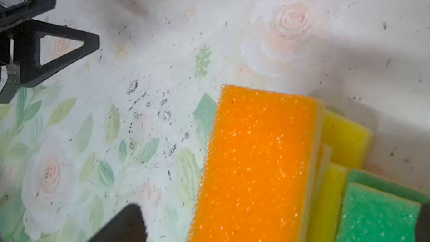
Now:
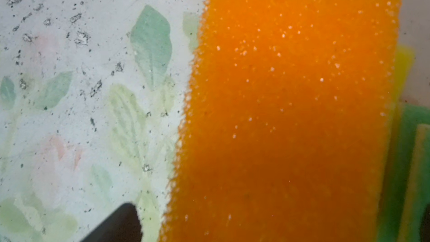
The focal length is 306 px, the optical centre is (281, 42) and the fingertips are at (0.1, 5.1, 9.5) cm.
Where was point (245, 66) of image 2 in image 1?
[234, 141]
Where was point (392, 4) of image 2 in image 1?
[310, 108]
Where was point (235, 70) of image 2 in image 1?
[229, 143]
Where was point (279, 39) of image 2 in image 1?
[252, 127]
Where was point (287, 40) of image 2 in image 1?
[255, 128]
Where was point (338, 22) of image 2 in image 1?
[282, 117]
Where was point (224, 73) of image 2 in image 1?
[224, 145]
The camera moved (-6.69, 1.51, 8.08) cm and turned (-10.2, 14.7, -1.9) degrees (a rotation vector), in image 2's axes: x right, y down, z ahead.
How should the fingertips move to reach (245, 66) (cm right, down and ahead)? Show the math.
In image 1: (234, 141)
Lens distortion: small
Without the rotation = (234, 141) rotated by (10.2, -14.7, 1.9) degrees = (150, 85)
Parallax in x = 150 - 245 = -95 px
Pixels from centre = 150 - 281 = -131 px
Depth = (focal length × move right - pixels from centre × move ahead) / parallax = (306 × (-6.69) - (-131) × 8.08) / (-95) = (-2047.14 - (-1058.48)) / (-95) = -988.66 / (-95) = 10.4 cm
Right of the camera = (x - centre x) × depth / focal length = (245 - 281) × 10.4 / 306 = -1.2 cm
Down from the camera = (y - centre y) × depth / focal length = (66 - 42) × 10.4 / 306 = 0.8 cm
Offset = (right, down, depth) - fingertips = (-1.2, 0.8, 10.4) - (0.1, 5.1, 9.5) = (-1.3, -4.3, 0.9) cm
Between the fingers? no
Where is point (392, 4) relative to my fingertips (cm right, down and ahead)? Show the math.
In image 1: (310, 108)
Lens distortion: small
Without the rotation = (310, 108) rotated by (10.2, -14.7, 1.9) degrees = (230, 52)
Parallax in x = 230 - 392 = -162 px
Pixels from centre = 230 - 281 = -51 px
Depth = (focal length × move right - pixels from centre × move ahead) / parallax = (306 × (-6.69) - (-51) × 8.08) / (-162) = (-2047.14 - (-412.08)) / (-162) = -1635.06 / (-162) = 10.1 cm
Right of the camera = (x - centre x) × depth / focal length = (392 - 281) × 10.1 / 306 = 3.7 cm
Down from the camera = (y - centre y) × depth / focal length = (4 - 42) × 10.1 / 306 = -1.3 cm
Offset = (right, down, depth) - fingertips = (3.7, -1.3, 10.1) - (0.1, 5.1, 9.5) = (3.6, -6.4, 0.6) cm
Between the fingers? no
